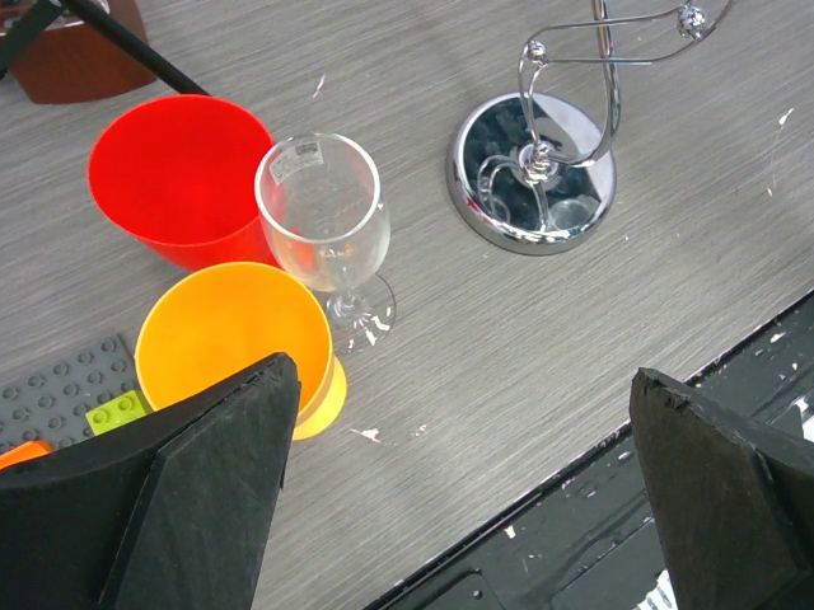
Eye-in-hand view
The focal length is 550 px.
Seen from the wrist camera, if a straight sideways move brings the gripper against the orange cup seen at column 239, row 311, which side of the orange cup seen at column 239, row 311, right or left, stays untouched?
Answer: left
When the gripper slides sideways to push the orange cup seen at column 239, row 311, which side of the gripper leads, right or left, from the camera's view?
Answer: left
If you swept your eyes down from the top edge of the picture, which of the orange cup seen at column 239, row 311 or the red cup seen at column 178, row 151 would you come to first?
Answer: the red cup
